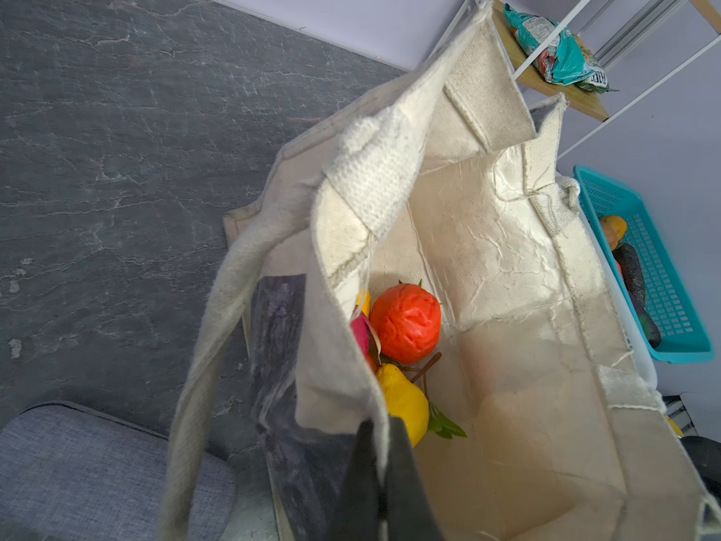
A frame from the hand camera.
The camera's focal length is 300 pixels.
Compare the spot at (x=621, y=136) with the spot at (x=31, y=251): which one is closer to the camera?
Answer: The spot at (x=31, y=251).
Please report the distance between the lens and the spot at (x=62, y=141).
Answer: 315mm.
Could you estimate how far the spot at (x=82, y=329) is from the camera?
Answer: 268mm.
Is the spot at (x=439, y=351) or is the spot at (x=412, y=299) the farther one from the camera?
Answer: The spot at (x=439, y=351).
Depth to the spot at (x=513, y=210), please.
Answer: 258mm.
